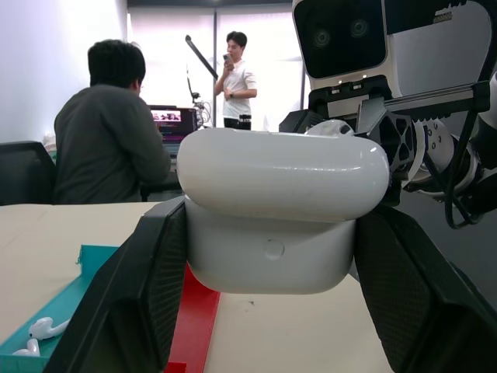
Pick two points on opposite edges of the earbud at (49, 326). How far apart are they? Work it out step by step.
True size ≈ 1.6 cm
Edge pixels: (49, 318), (49, 338)
Size in pixels = 338 − 318 = 20 px
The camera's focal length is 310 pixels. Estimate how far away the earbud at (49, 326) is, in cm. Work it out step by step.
Depth = focal length × true size ÷ size in pixels = 310 × 1.6 ÷ 20 = 24.8 cm
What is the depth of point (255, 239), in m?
0.086
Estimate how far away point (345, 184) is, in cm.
7.1
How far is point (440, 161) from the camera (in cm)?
23.8
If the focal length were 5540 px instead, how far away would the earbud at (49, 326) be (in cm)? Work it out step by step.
Depth = focal length × true size ÷ size in pixels = 5540 × 1.6 ÷ 20 = 443.2 cm
